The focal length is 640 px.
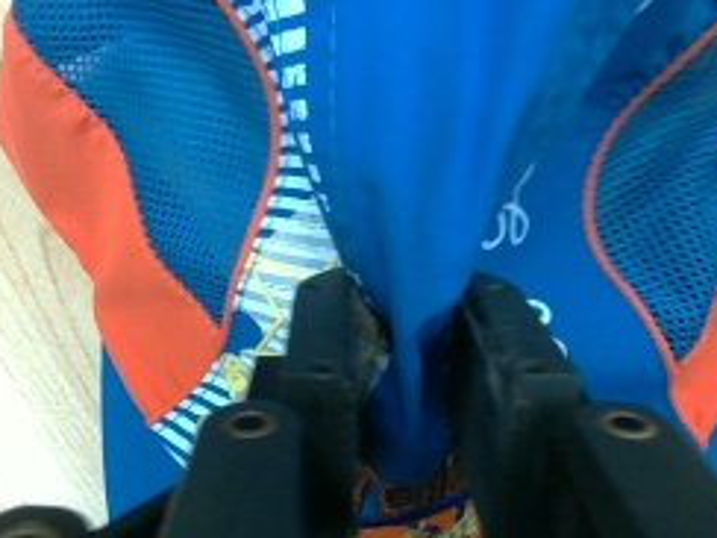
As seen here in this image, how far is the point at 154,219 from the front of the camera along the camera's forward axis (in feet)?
0.47

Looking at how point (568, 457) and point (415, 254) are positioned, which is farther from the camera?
point (415, 254)

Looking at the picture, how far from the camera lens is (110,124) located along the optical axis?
0.14m

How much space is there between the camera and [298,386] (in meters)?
0.07

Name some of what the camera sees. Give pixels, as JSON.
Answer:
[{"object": "blue cloth", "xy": [409, 224]}, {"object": "orange-trimmed mesh panels", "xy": [154, 119]}, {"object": "printed badge", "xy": [409, 515]}]

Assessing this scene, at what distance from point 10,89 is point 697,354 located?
17.5 cm

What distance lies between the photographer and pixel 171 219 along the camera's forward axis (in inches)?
5.59

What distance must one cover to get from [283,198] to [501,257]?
5.3 centimetres

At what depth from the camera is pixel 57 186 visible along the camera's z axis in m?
0.16

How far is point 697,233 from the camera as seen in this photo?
0.498 feet

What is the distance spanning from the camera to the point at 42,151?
0.503ft

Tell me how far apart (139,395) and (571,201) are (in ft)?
0.37

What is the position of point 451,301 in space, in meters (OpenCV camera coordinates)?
(0.014, 0.005, 0.098)

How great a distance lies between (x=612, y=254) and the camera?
0.15 meters

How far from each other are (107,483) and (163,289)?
0.05 meters

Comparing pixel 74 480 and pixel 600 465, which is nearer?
pixel 600 465

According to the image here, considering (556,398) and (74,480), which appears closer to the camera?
(556,398)

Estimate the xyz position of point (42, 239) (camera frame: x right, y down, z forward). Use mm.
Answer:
(-85, -8, 170)
